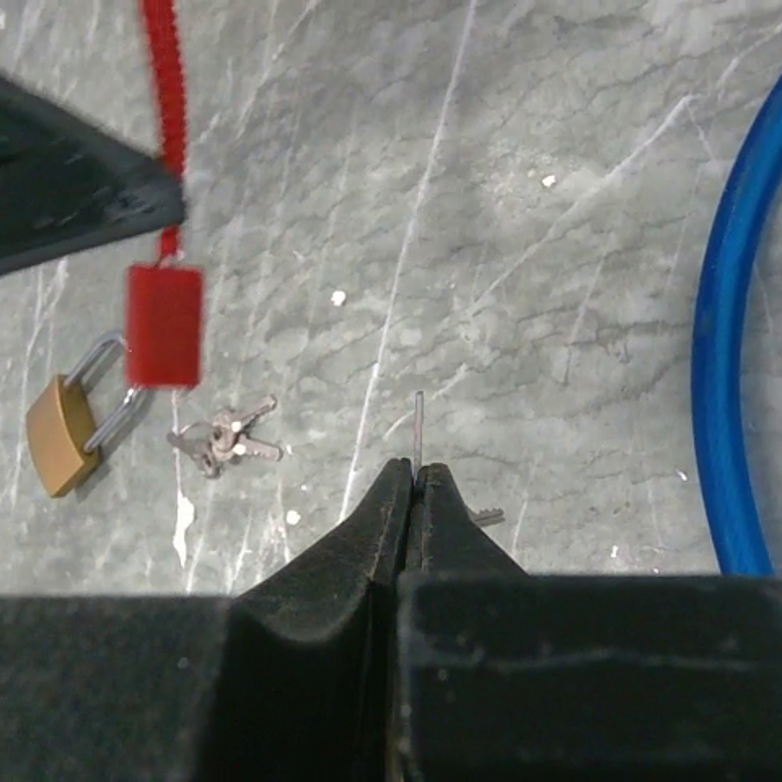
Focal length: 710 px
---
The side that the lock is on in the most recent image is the left.
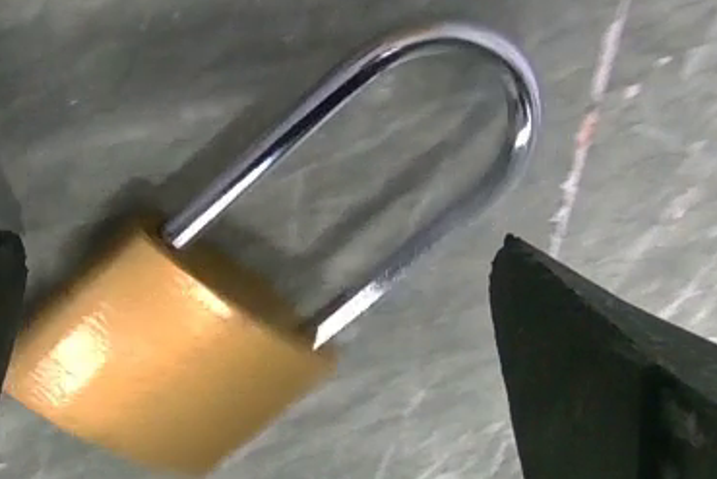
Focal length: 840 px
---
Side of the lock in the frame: left.
